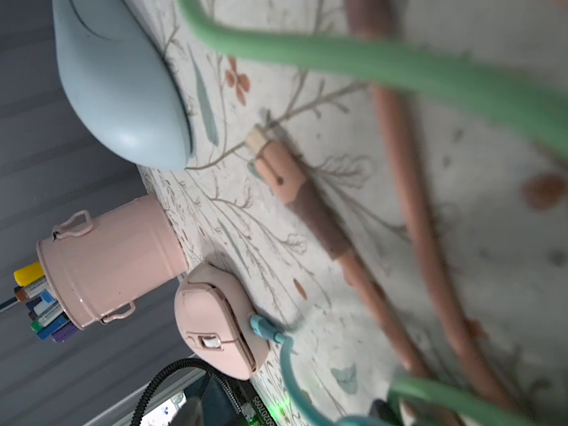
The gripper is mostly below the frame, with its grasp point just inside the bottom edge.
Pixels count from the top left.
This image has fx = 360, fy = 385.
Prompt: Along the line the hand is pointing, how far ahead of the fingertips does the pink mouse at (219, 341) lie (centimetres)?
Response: Roughly 8.8 cm.

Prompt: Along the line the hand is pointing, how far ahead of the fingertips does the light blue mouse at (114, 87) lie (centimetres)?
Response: Roughly 9.2 cm.

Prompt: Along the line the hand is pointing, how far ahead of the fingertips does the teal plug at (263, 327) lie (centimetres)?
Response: Roughly 8.1 cm.

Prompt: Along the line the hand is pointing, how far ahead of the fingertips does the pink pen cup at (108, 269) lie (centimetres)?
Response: Roughly 22.0 cm.

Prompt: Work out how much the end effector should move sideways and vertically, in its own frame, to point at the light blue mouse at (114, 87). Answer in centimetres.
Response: Left 7.3 cm, up 6.7 cm.

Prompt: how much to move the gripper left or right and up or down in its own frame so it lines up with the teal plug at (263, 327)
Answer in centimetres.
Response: Left 1.5 cm, down 4.3 cm.

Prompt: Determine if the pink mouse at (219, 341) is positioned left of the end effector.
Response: Yep.

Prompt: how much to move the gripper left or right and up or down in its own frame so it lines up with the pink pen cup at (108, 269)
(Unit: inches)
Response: Left 6.8 in, down 4.1 in.

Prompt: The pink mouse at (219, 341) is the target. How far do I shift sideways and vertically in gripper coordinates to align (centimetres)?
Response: Left 4.0 cm, down 5.9 cm.

